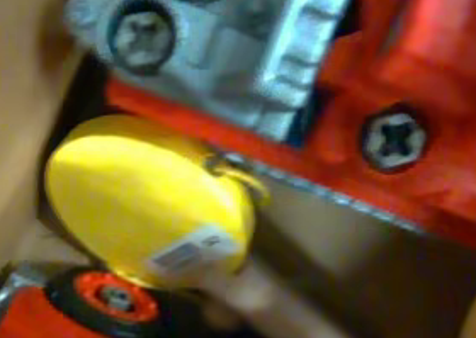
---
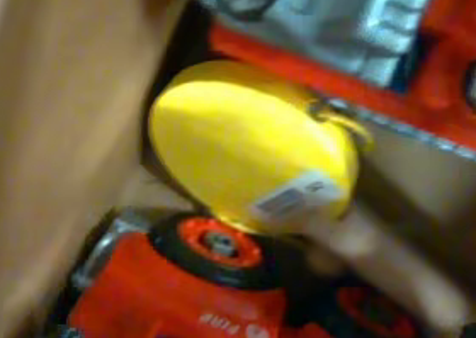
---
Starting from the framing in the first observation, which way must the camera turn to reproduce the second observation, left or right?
left
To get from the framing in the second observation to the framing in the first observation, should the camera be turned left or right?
right
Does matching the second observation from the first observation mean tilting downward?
yes
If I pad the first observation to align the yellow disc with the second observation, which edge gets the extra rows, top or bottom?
bottom
